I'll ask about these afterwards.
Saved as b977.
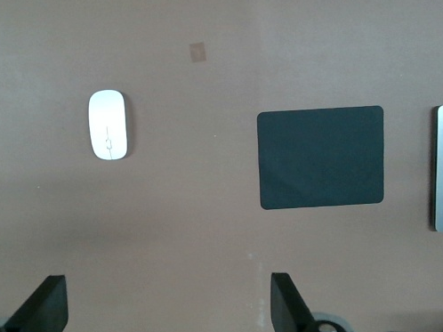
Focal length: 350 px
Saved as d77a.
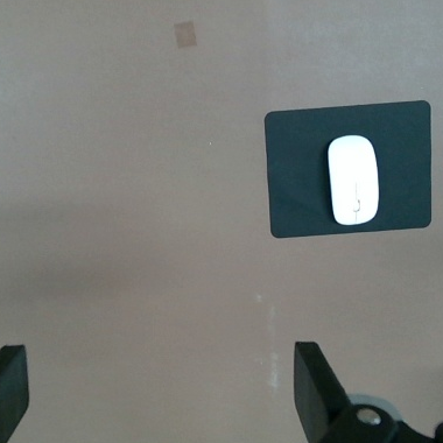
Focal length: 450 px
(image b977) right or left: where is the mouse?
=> left
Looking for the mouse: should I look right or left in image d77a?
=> right
